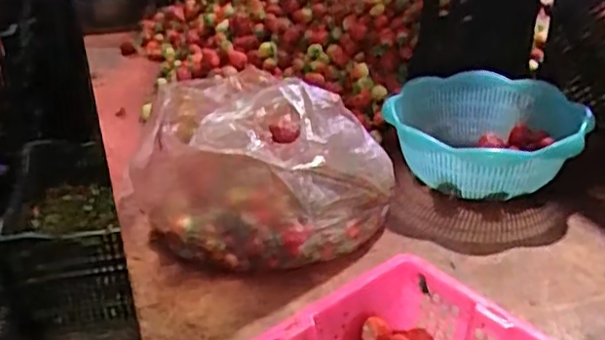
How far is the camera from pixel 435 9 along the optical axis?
113.4cm

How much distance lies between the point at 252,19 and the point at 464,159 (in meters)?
0.687

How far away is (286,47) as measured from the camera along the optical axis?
126.6 centimetres

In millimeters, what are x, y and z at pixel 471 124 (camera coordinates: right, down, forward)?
(258, -70, 1027)

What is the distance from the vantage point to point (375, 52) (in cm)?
116.2

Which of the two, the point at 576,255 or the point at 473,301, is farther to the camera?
the point at 576,255

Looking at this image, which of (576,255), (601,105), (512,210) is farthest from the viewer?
(601,105)

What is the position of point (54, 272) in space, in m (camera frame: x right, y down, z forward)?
(-0.440, 0.181, 1.134)

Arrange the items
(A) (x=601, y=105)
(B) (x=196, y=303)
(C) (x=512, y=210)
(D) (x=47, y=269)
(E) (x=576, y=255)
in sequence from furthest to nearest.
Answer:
1. (D) (x=47, y=269)
2. (A) (x=601, y=105)
3. (C) (x=512, y=210)
4. (E) (x=576, y=255)
5. (B) (x=196, y=303)

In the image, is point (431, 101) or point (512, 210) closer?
point (512, 210)

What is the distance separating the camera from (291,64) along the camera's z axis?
1.177 meters

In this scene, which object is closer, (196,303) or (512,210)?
(196,303)

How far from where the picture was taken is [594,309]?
27.03 inches

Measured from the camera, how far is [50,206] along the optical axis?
1348mm

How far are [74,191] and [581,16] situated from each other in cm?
100.6

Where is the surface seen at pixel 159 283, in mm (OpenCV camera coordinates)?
(-156, 123, 704)

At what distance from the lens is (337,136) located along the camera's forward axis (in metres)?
0.736

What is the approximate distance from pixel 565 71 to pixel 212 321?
744 millimetres

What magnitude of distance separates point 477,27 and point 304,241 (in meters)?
0.642

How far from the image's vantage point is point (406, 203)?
0.861 meters

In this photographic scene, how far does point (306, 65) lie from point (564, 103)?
443 millimetres

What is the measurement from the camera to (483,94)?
1.015m

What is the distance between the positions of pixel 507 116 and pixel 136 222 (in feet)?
1.907
